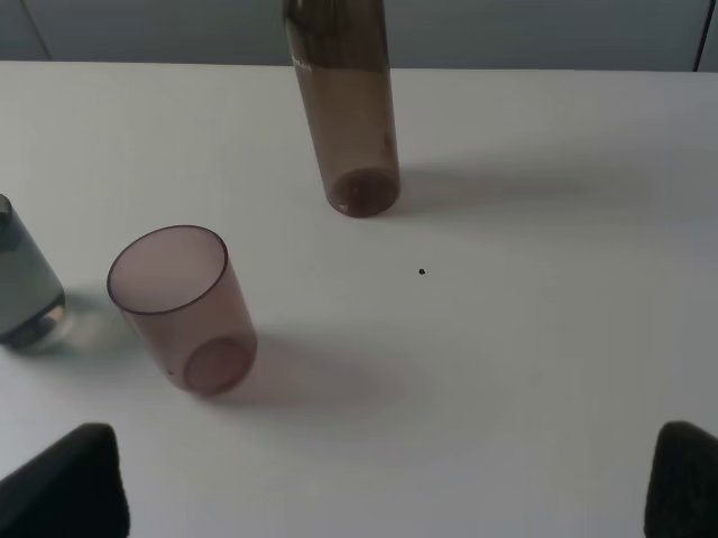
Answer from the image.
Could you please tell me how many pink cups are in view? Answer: Just one
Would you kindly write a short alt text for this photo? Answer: See-through tinted containers stand on a pale surface, with dark gripper fingers at the lower corners.
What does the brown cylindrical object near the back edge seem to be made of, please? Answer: Clear tinted plastic or glass
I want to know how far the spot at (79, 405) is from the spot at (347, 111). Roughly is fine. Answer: 25 centimeters
